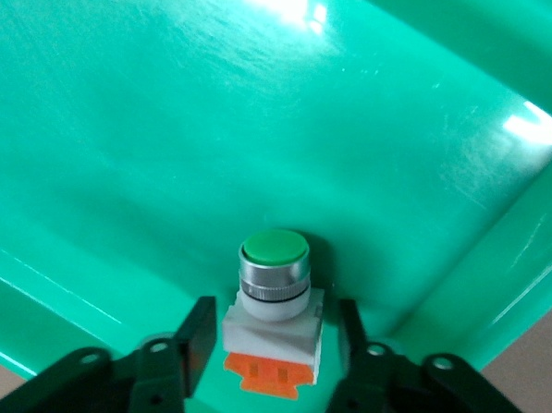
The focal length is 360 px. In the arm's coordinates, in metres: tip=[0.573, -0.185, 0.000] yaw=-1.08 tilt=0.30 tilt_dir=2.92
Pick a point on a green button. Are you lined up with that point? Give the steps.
Green button: pixel (273, 316)
Going straight down, the gripper lands at: (276, 330)
Offset right in the image ≈ 0.006 m
Offset up in the image ≈ 0.025 m
Image right, in the arm's axes = (cos(yaw), sin(yaw)) = (cos(-1.08), sin(-1.08)) = (0.471, -0.882)
Image up, in the arm's axes = (-sin(yaw), cos(yaw)) = (0.882, 0.471)
Move = offset right × image right + offset up × image up = 0.006 × (0.471, -0.882) + 0.025 × (0.882, 0.471) = (0.025, 0.006) m
Target = tip + move = (0.573, -0.185) + (0.025, 0.006) = (0.598, -0.179) m
Distance to move = √(0.025² + 0.006²) = 0.026 m
Lined up (within 0.02 m)? 0.026 ≥ 0.02, so no
